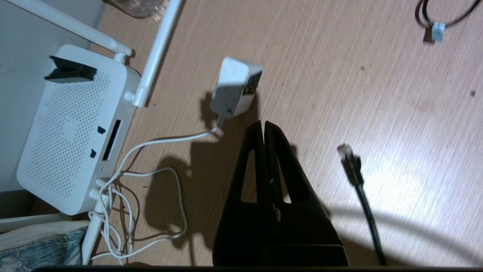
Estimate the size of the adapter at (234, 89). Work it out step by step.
Physical span ≈ 6.0 cm
Edge pixels: (226, 118), (244, 60)
Span in the image = √((244 − 226)² + (118 − 60)²) = 61 px
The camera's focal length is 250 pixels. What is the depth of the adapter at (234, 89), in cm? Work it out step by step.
Distance from the camera = focal length × physical span ÷ span in the image = 250 × 6.0 ÷ 61 = 24.6 cm
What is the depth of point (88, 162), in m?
0.324
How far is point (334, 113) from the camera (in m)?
0.275
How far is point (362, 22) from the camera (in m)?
0.276
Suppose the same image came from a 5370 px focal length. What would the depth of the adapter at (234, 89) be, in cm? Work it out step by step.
Distance from the camera = focal length × physical span ÷ span in the image = 5370 × 6.0 ÷ 61 = 528.2 cm
